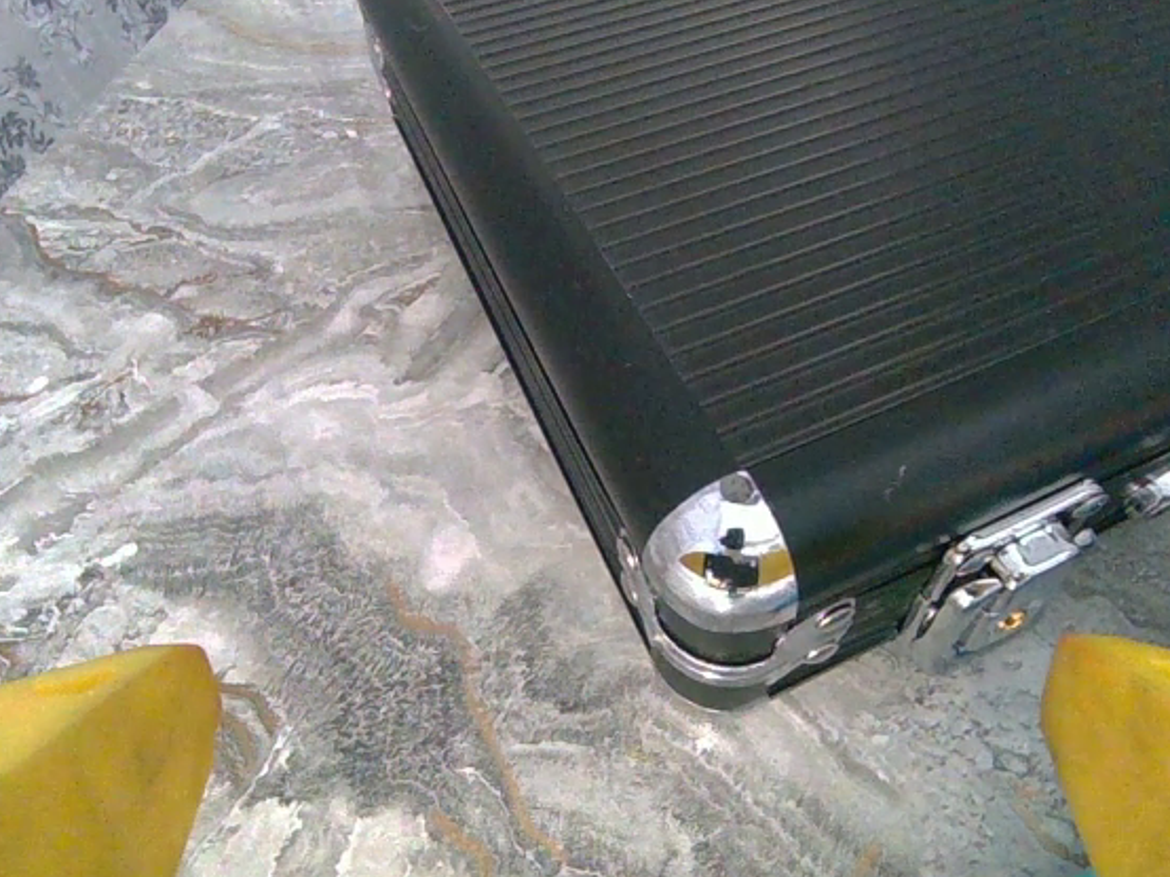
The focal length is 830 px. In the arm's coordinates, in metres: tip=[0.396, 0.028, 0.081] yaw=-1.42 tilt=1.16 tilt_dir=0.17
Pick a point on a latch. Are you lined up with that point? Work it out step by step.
Latch: pixel (1002, 567)
Spot straight below the gripper: (638, 824)
Error right in the image ≈ 0.053 m
Error up in the image ≈ 0.023 m
Image right, in the arm's axes = (cos(yaw), sin(yaw)) = (cos(-1.42), sin(-1.42)) = (0.150, -0.989)
Image up, in the arm's axes = (-sin(yaw), cos(yaw)) = (0.989, 0.150)
Move = error right × image right + error up × image up = 0.053 × (0.150, -0.989) + 0.023 × (0.989, 0.150) = (0.031, -0.049) m
Target = tip + move = (0.396, 0.028) + (0.031, -0.049) = (0.427, -0.021) m
Distance to move = √(0.031² + (-0.049)²) = 0.058 m
Lined up (within 0.02 m)? 0.058 ≥ 0.02, so no
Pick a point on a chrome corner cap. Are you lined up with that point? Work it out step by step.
Chrome corner cap: pixel (727, 556)
Spot straight below the gripper: (638, 824)
Error right in the image ≈ 0.013 m
Error up in the image ≈ 0.017 m
Image right, in the arm's axes = (cos(yaw), sin(yaw)) = (cos(-1.42), sin(-1.42)) = (0.150, -0.989)
Image up, in the arm's axes = (-sin(yaw), cos(yaw)) = (0.989, 0.150)
Move = error right × image right + error up × image up = 0.013 × (0.150, -0.989) + 0.017 × (0.989, 0.150) = (0.019, -0.010) m
Target = tip + move = (0.396, 0.028) + (0.019, -0.010) = (0.415, 0.018) m
Distance to move = √(0.019² + (-0.010)²) = 0.021 m
Lined up (within 0.02 m)? 0.021 ≥ 0.02, so no
